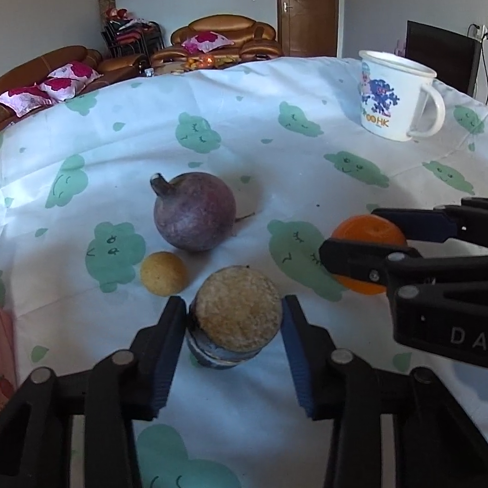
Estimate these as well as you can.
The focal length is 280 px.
| est. distance the small yellow fruit at pixel (164, 275) to the purple fruit at pixel (195, 206) | 4.1 cm |
| width of the purple fruit at pixel (195, 206) | 4.9 cm |
